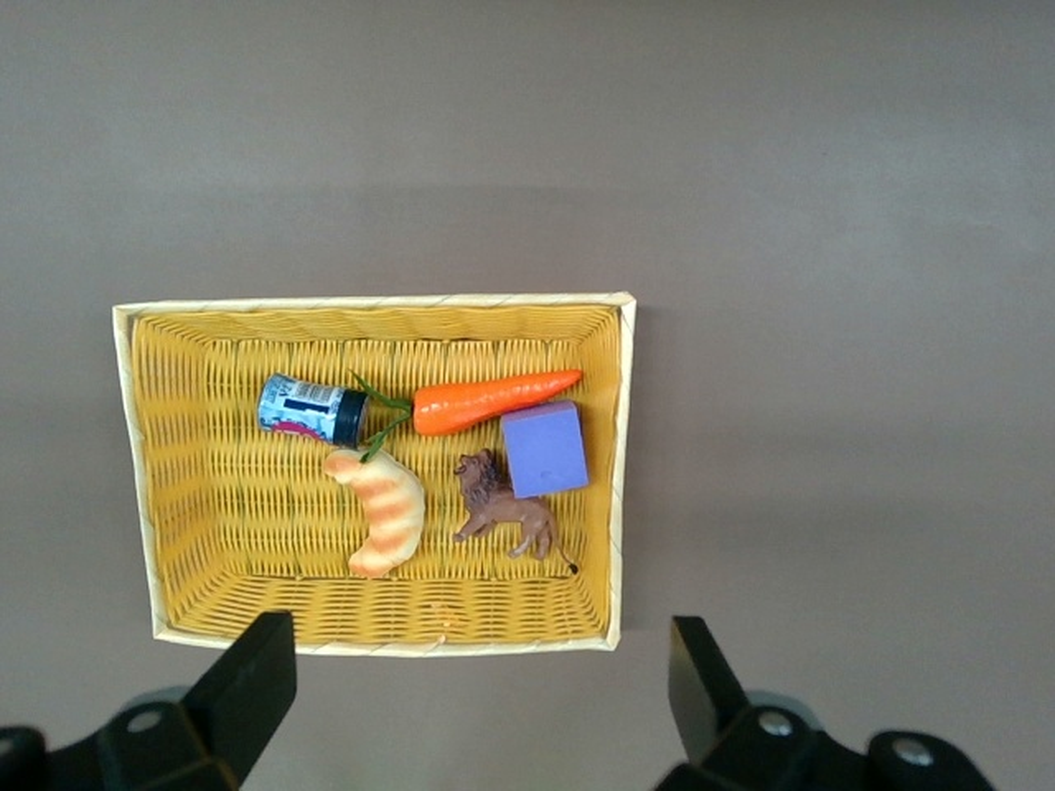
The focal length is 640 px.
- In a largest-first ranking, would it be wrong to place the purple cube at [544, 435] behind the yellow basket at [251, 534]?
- no
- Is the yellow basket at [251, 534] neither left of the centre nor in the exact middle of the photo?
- no
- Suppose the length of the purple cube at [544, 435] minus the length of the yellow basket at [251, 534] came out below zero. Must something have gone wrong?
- no
